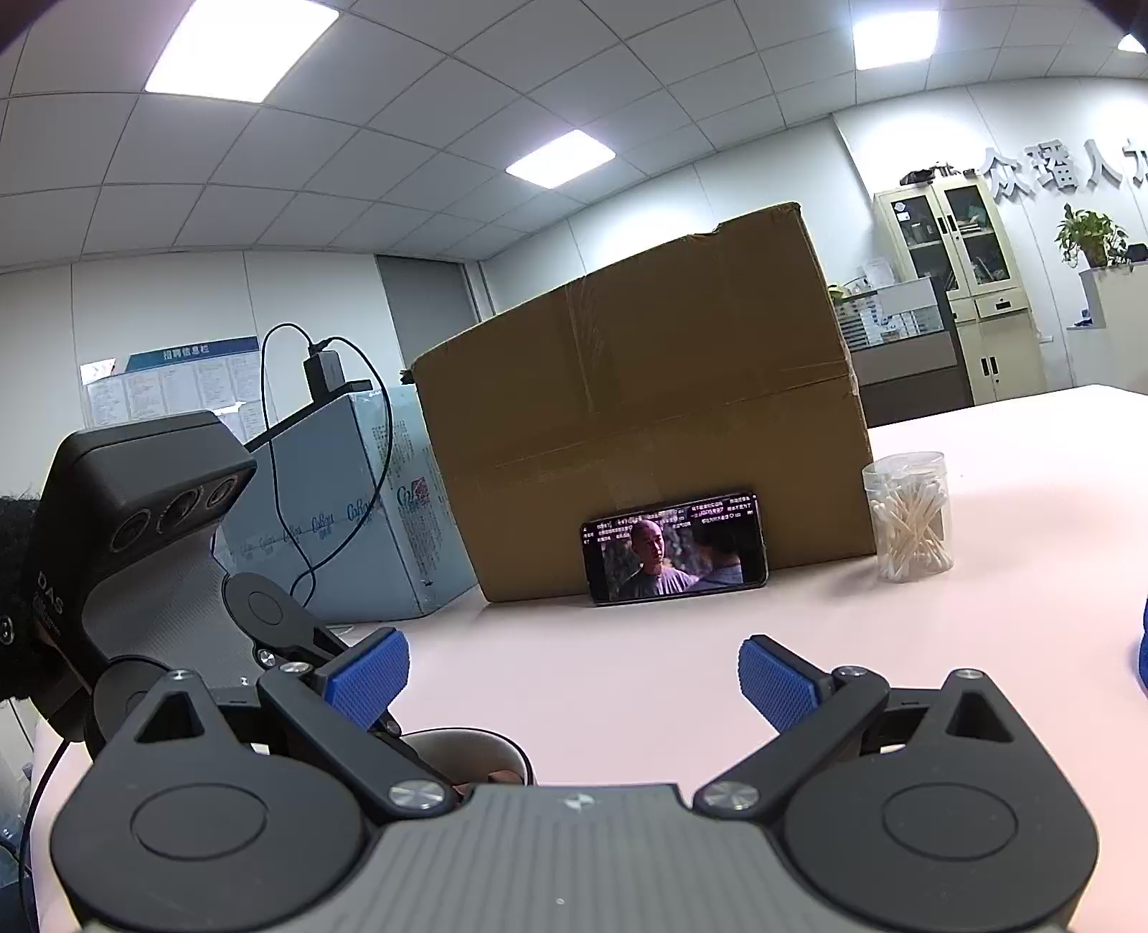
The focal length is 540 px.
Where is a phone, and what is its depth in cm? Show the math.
Position in the image: (699, 545)
Edge pixels: (667, 505), (681, 595)
Apparent span = √((681 − 667)² + (595 − 505)²) = 91 px
True span ≈ 7.5 cm
Depth = focal length × true span / apparent span = 540 × 7.5 / 91 = 44.5 cm
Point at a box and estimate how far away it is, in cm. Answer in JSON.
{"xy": [687, 370], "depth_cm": 40.6}
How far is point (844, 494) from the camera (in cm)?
37.3
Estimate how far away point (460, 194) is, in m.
3.101
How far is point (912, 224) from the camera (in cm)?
259.0
